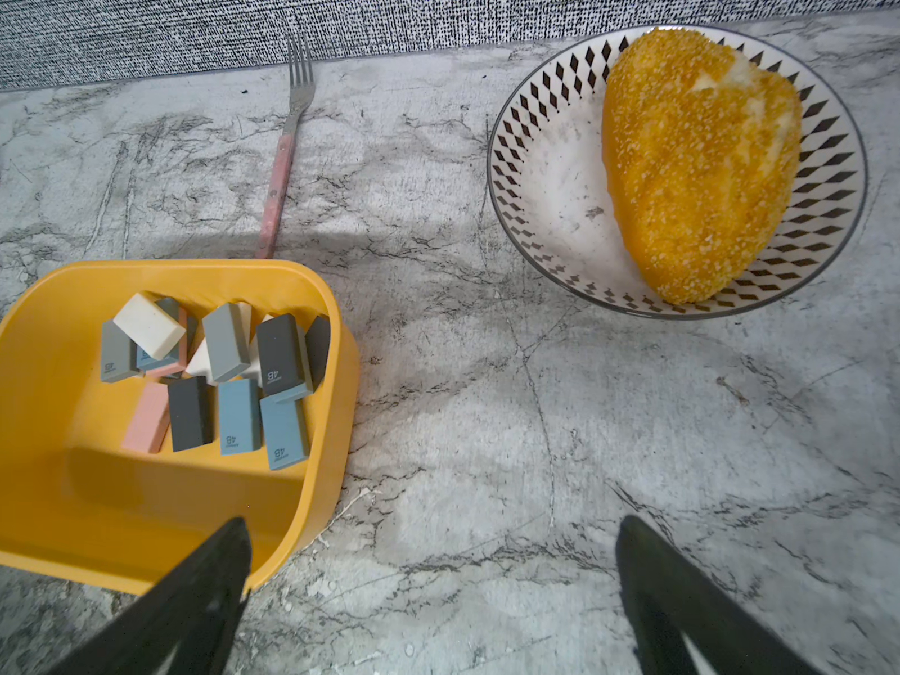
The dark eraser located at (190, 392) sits 0.237 m from the gripper's fingertips.
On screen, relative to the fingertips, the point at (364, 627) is lower.
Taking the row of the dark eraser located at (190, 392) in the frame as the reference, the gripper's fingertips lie below it.
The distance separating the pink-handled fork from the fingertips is 0.413 m.
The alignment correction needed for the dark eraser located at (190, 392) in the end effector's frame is 0.170 m to the left and 0.065 m down.
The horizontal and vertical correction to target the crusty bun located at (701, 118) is 0.129 m to the right and 0.091 m up.
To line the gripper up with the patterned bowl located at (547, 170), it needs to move 0.079 m to the right.
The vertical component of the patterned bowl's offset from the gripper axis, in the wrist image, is 0.061 m up.
